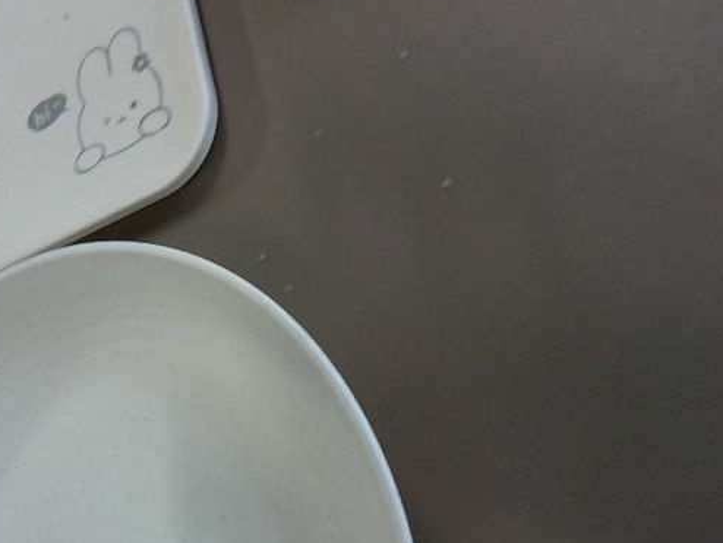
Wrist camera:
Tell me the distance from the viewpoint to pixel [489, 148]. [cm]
Depth: 23.1 cm.
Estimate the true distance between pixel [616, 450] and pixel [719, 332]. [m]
Somewhere around 0.044 m.
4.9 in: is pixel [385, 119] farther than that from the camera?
yep
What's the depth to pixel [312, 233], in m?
0.257 m.
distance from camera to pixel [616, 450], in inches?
That's 7.8 in.
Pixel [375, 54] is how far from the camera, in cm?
Its depth is about 25.9 cm.
